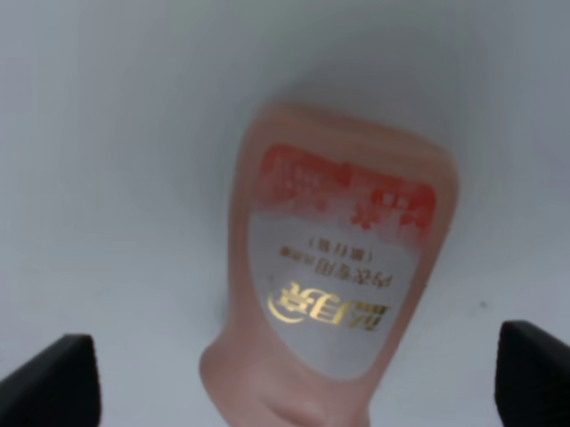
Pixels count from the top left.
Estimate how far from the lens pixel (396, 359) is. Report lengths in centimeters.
Roughly 18 centimeters.
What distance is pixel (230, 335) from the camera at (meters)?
Roughly 0.15 meters.
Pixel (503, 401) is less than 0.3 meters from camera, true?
Yes.
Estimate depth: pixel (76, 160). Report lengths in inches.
Roughly 7 inches.
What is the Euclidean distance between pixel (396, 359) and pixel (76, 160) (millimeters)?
Roughly 125 millimeters.
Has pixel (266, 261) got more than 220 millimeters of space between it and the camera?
No.
